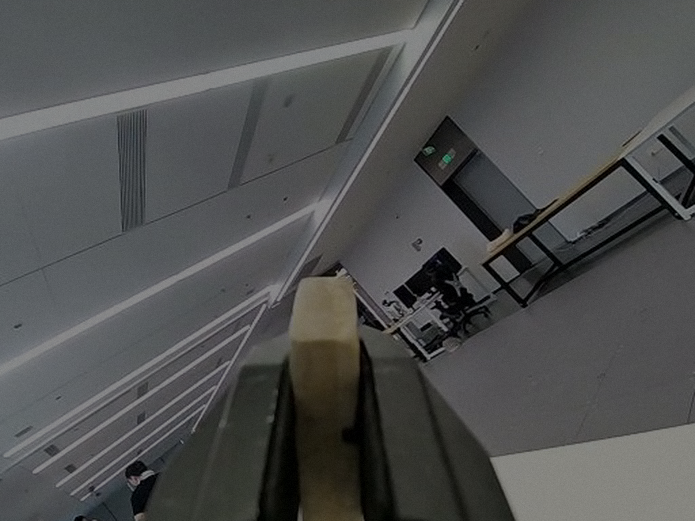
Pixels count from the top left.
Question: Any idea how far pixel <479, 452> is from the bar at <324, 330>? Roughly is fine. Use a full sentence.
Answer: Measured point to point, pixel <479, 452> and the bar at <324, 330> are 3 centimeters apart.

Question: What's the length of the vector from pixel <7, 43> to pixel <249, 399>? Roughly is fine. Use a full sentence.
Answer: The distance of pixel <7, 43> from pixel <249, 399> is about 210 centimeters.

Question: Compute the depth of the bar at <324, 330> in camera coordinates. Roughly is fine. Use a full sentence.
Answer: The distance between the lens and the bar at <324, 330> is 8 centimeters.

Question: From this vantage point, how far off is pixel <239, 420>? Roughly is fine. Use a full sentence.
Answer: The camera is separated from pixel <239, 420> by 6 centimeters.

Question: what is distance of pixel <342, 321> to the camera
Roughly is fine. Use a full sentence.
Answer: Measured from the camera, pixel <342, 321> is 8 centimeters away.

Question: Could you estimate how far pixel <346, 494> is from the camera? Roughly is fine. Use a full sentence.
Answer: Looking through the camera, pixel <346, 494> is about 8 centimeters away.

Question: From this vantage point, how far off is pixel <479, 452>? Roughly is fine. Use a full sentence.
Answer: The distance from the camera to pixel <479, 452> is 6 centimeters.

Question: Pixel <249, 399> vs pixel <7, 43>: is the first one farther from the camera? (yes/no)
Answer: No

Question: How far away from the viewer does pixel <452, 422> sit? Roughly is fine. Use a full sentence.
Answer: Along the camera's viewing axis, pixel <452, 422> is 6 centimeters out.

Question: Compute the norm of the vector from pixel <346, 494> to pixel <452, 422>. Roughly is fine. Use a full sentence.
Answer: The straight-line distance between pixel <346, 494> and pixel <452, 422> is 3 centimeters.

